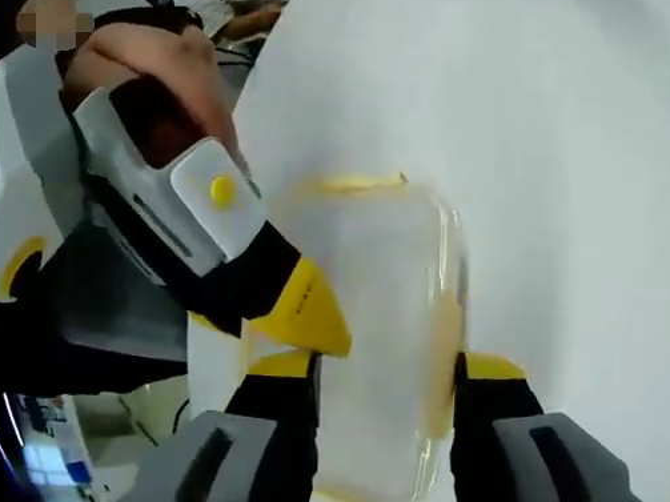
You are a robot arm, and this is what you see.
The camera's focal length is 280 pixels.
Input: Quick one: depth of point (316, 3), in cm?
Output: 34.4
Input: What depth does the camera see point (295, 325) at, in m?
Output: 0.094
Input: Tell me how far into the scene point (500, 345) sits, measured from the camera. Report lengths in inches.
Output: 6.0
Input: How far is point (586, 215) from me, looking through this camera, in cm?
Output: 13.4
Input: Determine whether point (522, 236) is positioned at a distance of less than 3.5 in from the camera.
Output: No
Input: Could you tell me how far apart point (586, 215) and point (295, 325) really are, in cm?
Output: 19.4
